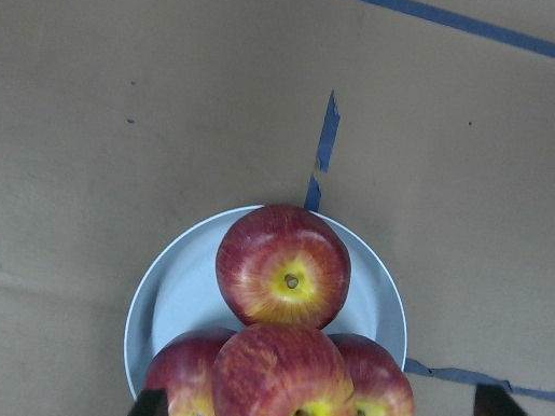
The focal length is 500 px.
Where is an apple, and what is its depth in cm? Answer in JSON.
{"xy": [282, 386], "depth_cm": 21.2}
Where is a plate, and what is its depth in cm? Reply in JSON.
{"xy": [177, 300], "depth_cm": 32.9}
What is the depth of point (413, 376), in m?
0.355
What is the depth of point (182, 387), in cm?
27.2
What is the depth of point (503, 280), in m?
0.355
